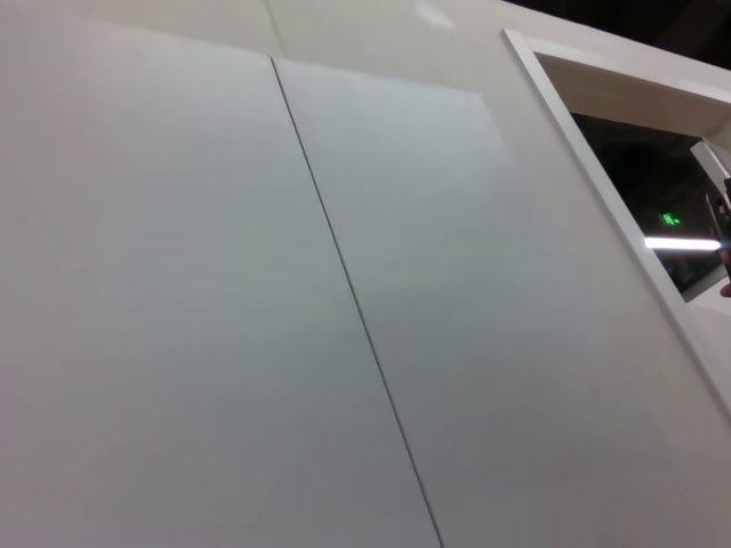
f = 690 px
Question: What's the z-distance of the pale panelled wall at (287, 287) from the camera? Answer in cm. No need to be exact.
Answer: approx. 77 centimetres

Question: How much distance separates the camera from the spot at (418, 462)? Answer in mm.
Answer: approx. 729 millimetres

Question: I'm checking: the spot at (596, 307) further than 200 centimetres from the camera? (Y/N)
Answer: N

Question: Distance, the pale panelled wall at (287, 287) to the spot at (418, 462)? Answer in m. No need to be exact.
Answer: approx. 0.24 metres

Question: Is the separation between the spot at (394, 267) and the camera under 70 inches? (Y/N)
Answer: Y

